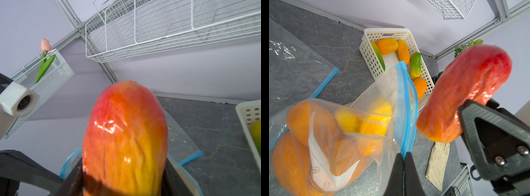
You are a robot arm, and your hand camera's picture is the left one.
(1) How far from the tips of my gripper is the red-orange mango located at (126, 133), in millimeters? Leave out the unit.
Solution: 41
